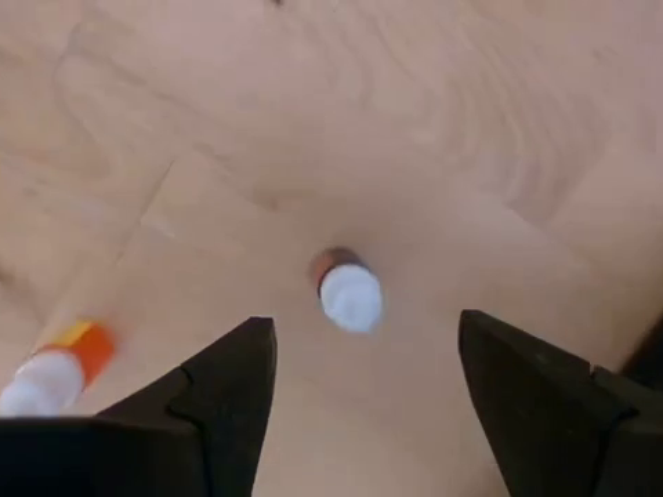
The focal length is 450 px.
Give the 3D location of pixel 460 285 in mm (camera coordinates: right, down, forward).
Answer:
(49, 14, 169)

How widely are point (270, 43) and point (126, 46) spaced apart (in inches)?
1.80

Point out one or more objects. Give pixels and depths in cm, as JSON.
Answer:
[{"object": "orange bottle", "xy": [55, 372], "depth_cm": 13.0}, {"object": "small brown bottle", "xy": [346, 291], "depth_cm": 13.6}]

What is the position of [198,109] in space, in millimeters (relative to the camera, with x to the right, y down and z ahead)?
(-44, -46, 147)

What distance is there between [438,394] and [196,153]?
0.128 metres

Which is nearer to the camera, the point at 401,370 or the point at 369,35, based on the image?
the point at 369,35

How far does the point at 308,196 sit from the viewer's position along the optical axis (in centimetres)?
15.6

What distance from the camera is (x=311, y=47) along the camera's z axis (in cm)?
14.7

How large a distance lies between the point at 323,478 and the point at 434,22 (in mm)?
175

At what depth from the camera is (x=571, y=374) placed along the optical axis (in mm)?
71

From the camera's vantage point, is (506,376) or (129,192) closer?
(506,376)

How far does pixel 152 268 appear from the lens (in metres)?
0.155

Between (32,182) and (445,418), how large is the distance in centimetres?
17.4

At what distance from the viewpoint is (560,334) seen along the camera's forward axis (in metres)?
0.176

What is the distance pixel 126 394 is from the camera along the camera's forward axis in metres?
0.162

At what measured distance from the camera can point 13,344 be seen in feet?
0.505

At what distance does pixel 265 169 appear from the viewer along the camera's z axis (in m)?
0.153

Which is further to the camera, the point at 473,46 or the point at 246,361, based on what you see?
the point at 473,46
